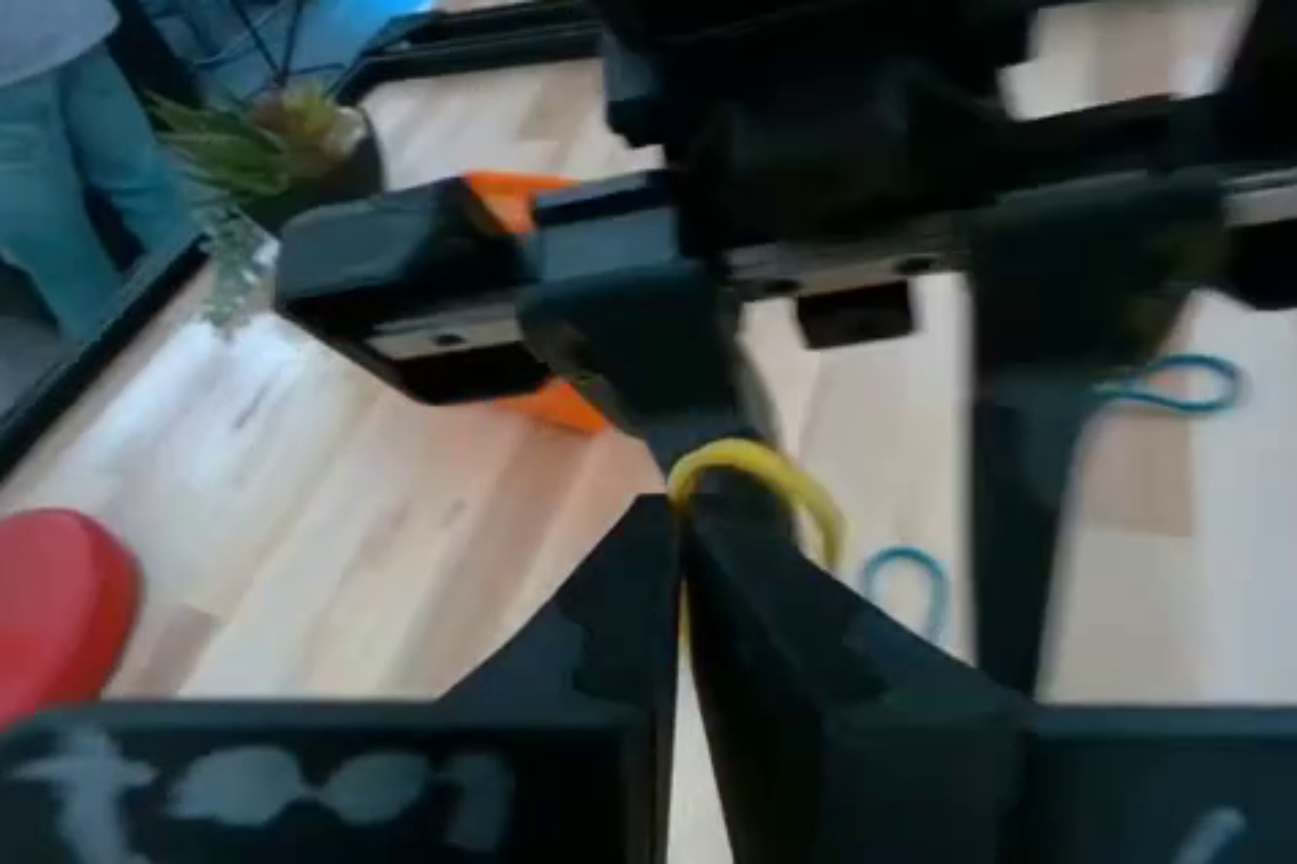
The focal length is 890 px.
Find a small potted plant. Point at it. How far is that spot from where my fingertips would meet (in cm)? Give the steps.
Where the fingertips would meet: at (689, 536), depth ≈ 11.0 cm
Small potted plant: at (279, 156), depth ≈ 51.1 cm
Forward = object depth − fingertip depth = 51.1 − 11.0 = 40.1 cm
Right of the fingertips ≈ -20.1 cm
Down from the fingertips ≈ -15.0 cm
Distance = √(forward² + right² + down²) = √(40.1² + (-20.1)² + (-15.0)²) = 47.3 cm
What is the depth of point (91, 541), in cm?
40.4
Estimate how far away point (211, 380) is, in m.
0.514
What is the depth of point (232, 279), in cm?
57.2
